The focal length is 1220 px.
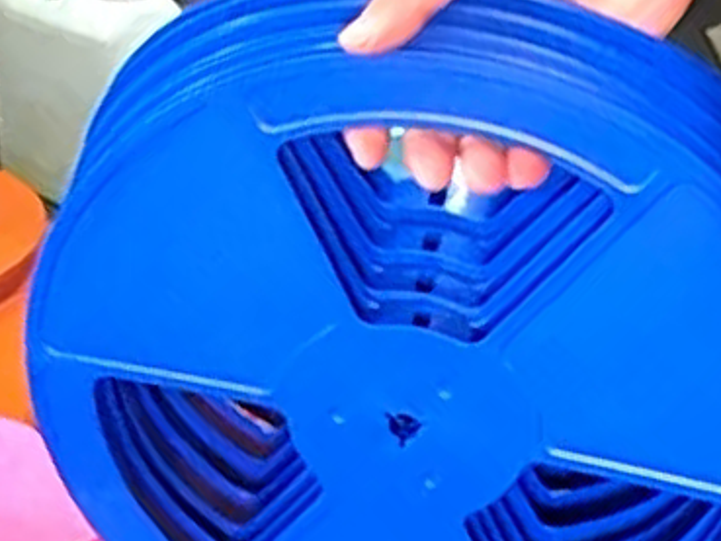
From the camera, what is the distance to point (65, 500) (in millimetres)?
833

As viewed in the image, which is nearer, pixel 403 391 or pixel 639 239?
pixel 639 239

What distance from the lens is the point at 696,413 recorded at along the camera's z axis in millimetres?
481

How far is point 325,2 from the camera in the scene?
44.2 cm

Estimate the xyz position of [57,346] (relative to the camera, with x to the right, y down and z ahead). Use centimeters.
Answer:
(-12.8, 3.2, 51.0)

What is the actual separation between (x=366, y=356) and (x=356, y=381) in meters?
0.013

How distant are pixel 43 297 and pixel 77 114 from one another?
146.8 centimetres

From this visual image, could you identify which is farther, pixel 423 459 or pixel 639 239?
pixel 423 459

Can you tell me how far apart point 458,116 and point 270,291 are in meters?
0.114

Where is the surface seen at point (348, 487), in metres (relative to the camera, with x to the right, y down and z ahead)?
(-0.005, 0.093, 0.532)

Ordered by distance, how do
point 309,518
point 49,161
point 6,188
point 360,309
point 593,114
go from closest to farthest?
point 593,114, point 360,309, point 309,518, point 6,188, point 49,161

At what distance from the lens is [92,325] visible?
19.92 inches

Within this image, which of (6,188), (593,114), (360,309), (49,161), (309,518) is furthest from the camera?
(49,161)

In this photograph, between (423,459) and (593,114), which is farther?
(423,459)

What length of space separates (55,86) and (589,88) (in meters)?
1.556

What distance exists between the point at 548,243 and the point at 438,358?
0.063 metres

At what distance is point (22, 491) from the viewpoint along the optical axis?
84.1cm

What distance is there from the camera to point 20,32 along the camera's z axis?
1.838 meters

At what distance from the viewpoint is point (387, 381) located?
0.497m

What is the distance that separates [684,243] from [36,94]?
5.148 feet

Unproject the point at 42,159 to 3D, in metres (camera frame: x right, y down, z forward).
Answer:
(-0.504, -0.176, 1.895)

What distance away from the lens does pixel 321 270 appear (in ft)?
1.601

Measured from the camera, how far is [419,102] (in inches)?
17.12
